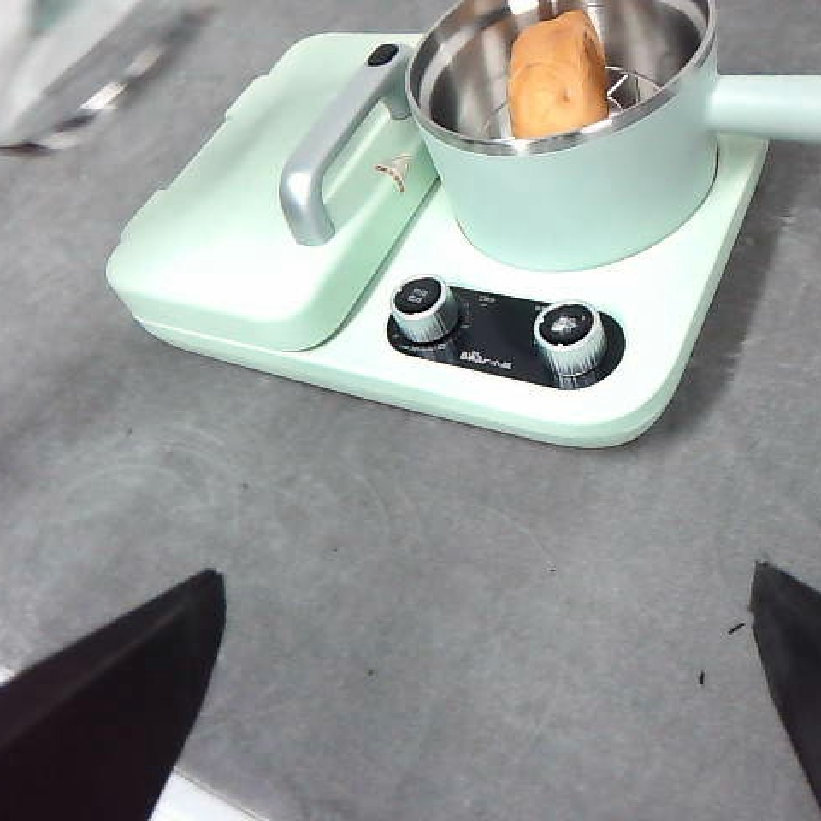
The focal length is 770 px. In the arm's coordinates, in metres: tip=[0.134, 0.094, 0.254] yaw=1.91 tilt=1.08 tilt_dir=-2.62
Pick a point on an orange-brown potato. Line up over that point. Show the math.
Orange-brown potato: pixel (555, 72)
Spot straight below the gripper: below the image
Error right in the image ≈ 0.005 m
Error up in the image ≈ 0.315 m
Image right, in the arm's axes = (cos(yaw), sin(yaw)) = (cos(1.91), sin(1.91)) = (-0.333, 0.943)
Image up, in the arm's axes = (-sin(yaw), cos(yaw)) = (-0.943, -0.333)
Move = error right × image right + error up × image up = 0.005 × (-0.333, 0.943) + 0.315 × (-0.943, -0.333) = (-0.299, -0.100) m
New position = tip + move = (0.134, 0.094) + (-0.299, -0.100) = (-0.165, -0.006) m
Length of the move = √((-0.299)² + (-0.100)²) = 0.315 m
Lined up to begin with (within 0.02 m)? 0.315 ≥ 0.02, so no
